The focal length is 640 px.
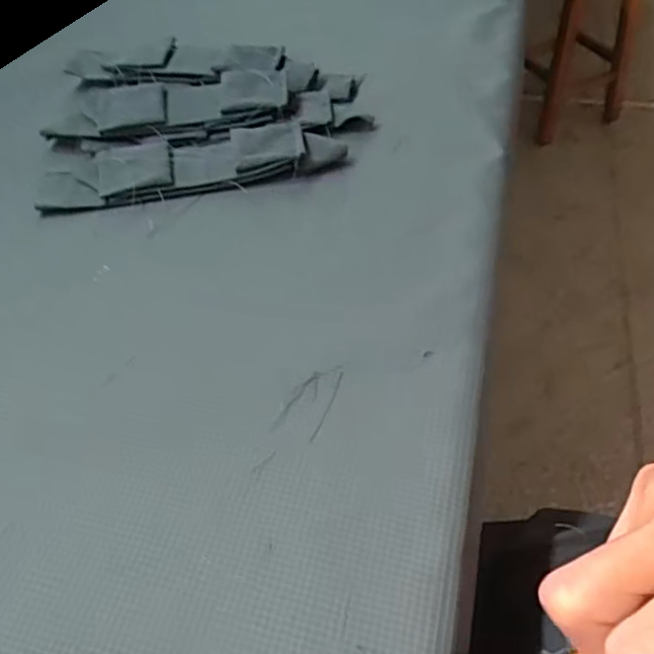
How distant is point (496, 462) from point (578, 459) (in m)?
0.15

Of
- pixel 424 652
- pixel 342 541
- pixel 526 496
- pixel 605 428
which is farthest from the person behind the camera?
pixel 605 428

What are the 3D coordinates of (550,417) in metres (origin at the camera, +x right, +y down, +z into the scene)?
(0.441, 0.178, 1.259)

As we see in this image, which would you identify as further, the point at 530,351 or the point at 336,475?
the point at 530,351

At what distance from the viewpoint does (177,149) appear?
1.669 ft

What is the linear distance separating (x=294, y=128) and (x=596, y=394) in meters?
1.01

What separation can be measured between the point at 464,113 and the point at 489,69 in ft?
0.28

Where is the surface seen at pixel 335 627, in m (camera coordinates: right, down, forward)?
(0.003, 0.123, 0.262)

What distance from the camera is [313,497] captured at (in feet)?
0.98

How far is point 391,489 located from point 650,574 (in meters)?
0.14

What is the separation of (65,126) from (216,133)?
0.451ft

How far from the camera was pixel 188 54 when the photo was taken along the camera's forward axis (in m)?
0.59

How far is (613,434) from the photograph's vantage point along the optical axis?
4.024ft

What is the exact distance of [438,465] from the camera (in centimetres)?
30.6

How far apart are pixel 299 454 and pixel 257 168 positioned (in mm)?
242

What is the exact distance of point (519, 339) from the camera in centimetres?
133.9

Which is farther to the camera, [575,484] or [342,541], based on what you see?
[575,484]

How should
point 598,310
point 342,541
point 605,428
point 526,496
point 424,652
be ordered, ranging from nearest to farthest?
point 424,652 < point 342,541 < point 526,496 < point 605,428 < point 598,310

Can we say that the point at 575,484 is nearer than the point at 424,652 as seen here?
No

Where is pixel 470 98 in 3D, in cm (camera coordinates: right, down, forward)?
(18.2, -28.9, 80.8)

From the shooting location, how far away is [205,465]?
329 millimetres

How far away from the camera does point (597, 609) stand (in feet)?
0.55

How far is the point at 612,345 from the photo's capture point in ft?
4.42
